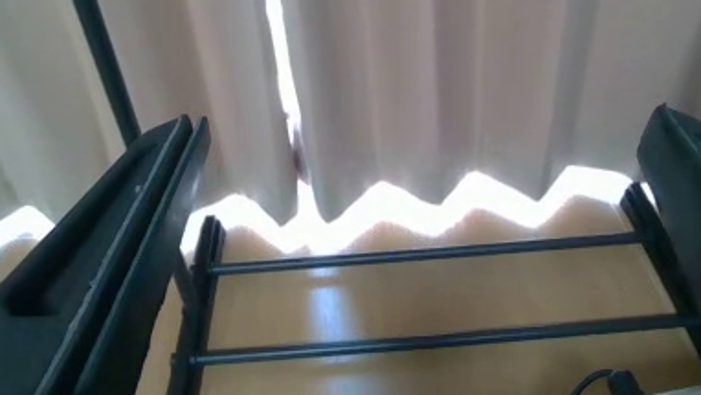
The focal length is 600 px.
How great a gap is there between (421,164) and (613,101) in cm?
33.0

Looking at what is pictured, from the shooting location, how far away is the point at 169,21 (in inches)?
32.48

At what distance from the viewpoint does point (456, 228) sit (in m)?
1.028

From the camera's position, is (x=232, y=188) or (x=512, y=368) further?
(x=232, y=188)

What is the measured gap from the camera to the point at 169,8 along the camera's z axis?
81.3 centimetres

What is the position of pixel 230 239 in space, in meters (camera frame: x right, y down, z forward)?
(-0.209, 0.070, 1.052)

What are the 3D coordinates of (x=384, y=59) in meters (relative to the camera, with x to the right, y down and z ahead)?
(0.048, -0.204, 0.865)

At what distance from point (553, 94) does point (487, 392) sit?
443 millimetres

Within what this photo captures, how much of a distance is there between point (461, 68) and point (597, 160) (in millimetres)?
339

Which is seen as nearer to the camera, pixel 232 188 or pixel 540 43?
pixel 540 43

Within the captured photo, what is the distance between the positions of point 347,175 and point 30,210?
56.8 cm

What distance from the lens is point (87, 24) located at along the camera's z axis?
0.594 meters

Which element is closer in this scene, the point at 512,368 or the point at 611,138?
the point at 512,368

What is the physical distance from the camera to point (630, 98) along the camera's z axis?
0.940 metres

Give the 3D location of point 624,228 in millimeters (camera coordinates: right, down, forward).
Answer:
(467, 52, 1006)

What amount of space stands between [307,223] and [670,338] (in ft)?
1.945

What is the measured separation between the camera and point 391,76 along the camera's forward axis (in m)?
0.884

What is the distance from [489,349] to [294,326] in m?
0.289

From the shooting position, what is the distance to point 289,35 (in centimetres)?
80.2

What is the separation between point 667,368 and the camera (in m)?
0.820

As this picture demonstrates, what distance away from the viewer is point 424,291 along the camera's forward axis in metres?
0.943
